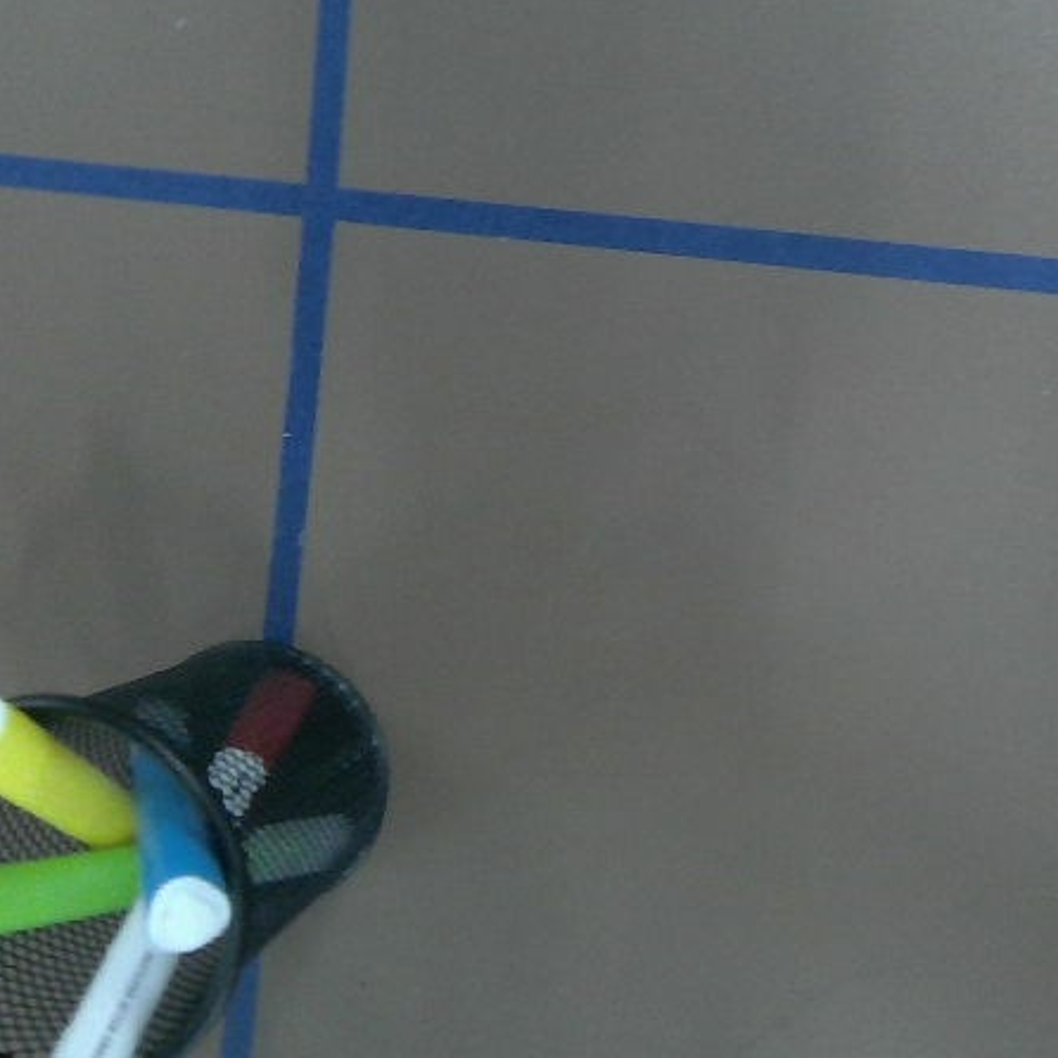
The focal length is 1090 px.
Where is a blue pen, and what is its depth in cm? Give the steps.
Position in the image: (188, 902)
Endpoints: (141, 852), (207, 844)
Size in pixels = sqrt((207 - 141)**2 + (852 - 844)**2) = 66 px
Physical size ~ 1.4 cm
Distance = focal length * physical size / size in pixels = 1090 * 1.4 / 66 = 23.1 cm
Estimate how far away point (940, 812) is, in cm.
31.7
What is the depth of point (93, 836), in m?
0.26
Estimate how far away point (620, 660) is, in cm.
32.6
